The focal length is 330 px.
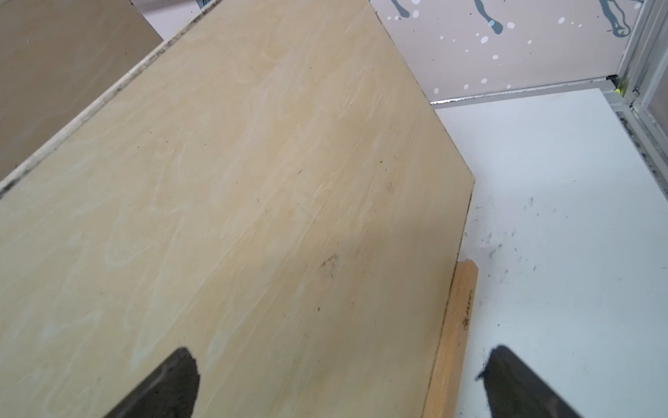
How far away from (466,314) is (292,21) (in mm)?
276

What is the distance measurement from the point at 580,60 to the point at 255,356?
1.984 ft

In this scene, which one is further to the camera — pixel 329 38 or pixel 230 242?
pixel 329 38

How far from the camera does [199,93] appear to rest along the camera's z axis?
16.6 centimetres

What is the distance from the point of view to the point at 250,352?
0.588 ft

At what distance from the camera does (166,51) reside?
0.512 ft

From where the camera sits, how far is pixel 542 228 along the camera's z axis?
0.385m

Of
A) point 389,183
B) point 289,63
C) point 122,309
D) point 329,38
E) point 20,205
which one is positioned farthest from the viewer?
point 389,183

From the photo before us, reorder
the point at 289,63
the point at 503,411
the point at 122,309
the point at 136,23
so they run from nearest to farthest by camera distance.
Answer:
the point at 503,411 → the point at 122,309 → the point at 289,63 → the point at 136,23

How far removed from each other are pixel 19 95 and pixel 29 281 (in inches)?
6.75

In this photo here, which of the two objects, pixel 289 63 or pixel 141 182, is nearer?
pixel 141 182

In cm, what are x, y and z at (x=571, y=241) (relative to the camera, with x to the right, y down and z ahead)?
(26.9, 3.3, 36.8)

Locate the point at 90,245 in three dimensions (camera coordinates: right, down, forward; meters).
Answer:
(-0.097, 0.013, 0.135)

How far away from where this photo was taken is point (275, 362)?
18.9 cm

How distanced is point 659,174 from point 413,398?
16.32 inches

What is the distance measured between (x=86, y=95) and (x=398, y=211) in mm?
268

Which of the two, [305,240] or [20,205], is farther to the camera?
[305,240]

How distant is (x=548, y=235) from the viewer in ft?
1.241

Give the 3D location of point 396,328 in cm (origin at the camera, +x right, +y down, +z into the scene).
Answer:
(5.0, 8.6, 26.6)

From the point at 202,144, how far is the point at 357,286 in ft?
0.450

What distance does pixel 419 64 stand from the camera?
535 millimetres

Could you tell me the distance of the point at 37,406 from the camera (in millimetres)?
124

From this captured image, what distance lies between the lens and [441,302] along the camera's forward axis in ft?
1.031
